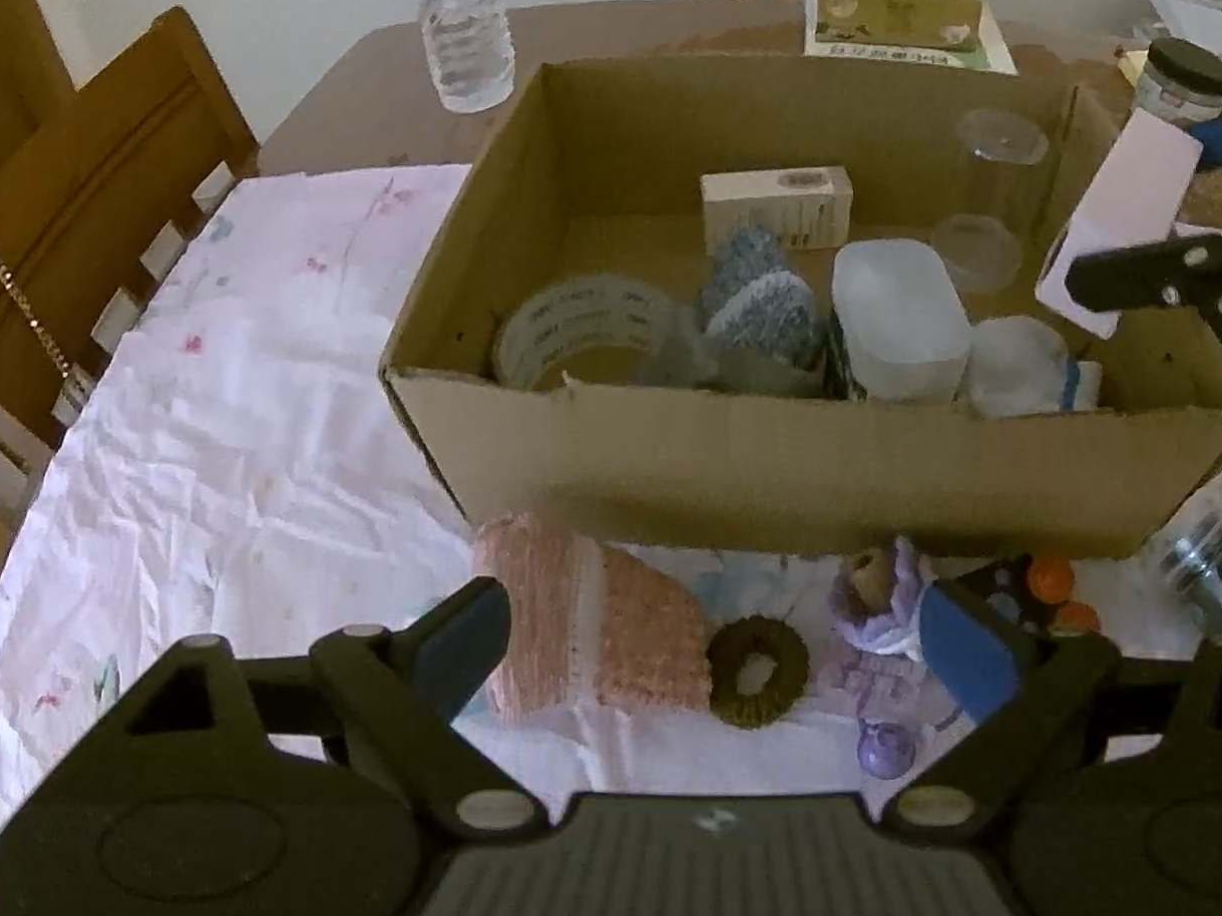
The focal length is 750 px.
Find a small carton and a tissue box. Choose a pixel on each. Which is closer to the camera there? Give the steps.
Small carton: pixel (804, 206), depth ~ 37.8 cm
Tissue box: pixel (887, 3), depth ~ 49.5 cm
Depths: 37.8 < 49.5
Closer: small carton
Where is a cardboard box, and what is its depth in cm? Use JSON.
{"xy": [581, 183], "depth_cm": 40.7}
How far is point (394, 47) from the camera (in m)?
0.62
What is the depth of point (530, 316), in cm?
32.4
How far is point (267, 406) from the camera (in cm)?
34.7
